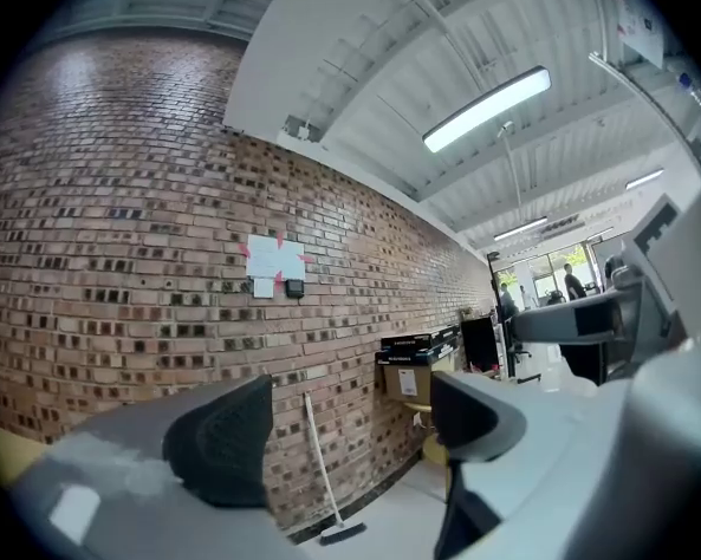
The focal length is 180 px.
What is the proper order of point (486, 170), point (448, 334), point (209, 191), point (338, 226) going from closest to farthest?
point (209, 191), point (448, 334), point (338, 226), point (486, 170)

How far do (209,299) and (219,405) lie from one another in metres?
0.781

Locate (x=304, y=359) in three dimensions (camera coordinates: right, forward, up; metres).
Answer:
(-0.220, 0.792, -0.380)

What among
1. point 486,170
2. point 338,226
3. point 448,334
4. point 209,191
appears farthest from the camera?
point 486,170

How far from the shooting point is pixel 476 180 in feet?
6.598

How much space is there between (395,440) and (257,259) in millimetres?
1418

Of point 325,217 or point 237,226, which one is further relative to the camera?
point 325,217

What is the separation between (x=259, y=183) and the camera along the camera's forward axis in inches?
35.53

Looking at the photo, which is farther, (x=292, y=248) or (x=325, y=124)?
(x=325, y=124)

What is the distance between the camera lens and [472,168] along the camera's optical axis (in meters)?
1.668

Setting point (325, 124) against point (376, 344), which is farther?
point (325, 124)

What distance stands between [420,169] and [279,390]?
8.179 feet

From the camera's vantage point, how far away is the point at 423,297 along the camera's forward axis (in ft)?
5.333

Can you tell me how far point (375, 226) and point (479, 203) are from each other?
2.411 m

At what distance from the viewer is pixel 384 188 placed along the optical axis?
1.777m

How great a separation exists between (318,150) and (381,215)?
30.88 inches

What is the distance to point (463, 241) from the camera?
3.365 metres

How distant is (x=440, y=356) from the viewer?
88.5 centimetres

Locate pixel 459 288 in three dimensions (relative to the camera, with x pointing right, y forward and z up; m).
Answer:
(1.569, 2.349, -0.121)

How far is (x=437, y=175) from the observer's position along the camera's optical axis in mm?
2001

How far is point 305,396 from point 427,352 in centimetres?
63.3

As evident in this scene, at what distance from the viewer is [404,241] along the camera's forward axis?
1694 mm

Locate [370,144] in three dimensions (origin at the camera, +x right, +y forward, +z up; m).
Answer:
(0.201, 1.558, 1.367)
